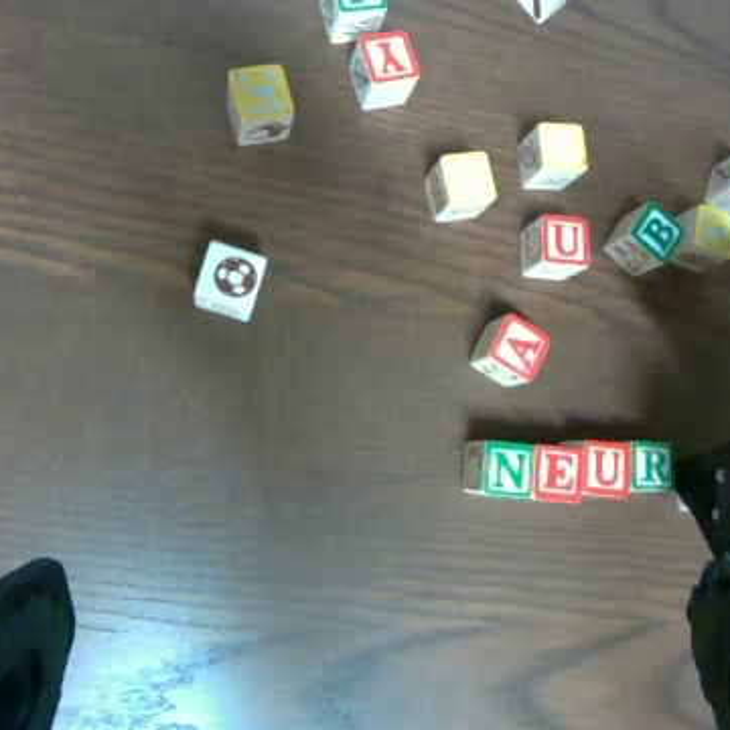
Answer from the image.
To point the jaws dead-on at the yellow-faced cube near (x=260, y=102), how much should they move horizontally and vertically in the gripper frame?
0.062 m left, 0.044 m up
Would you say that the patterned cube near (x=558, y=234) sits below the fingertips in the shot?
no
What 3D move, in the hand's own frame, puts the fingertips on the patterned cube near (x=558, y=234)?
0.108 m right, 0.028 m down, 0.312 m forward
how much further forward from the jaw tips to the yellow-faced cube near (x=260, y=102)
0.310 m
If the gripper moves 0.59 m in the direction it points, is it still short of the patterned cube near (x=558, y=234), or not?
no
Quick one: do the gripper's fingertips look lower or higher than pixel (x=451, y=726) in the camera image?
higher
